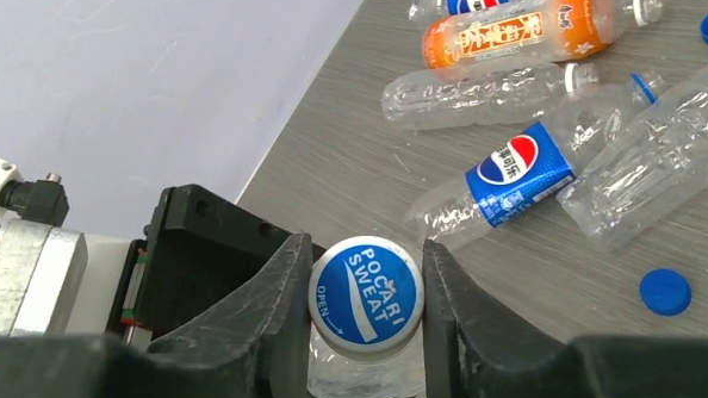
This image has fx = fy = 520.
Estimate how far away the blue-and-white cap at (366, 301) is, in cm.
12.6
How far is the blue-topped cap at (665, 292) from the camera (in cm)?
33.9
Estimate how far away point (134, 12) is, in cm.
65.6
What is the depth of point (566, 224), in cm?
41.8
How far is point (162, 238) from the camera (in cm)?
22.0
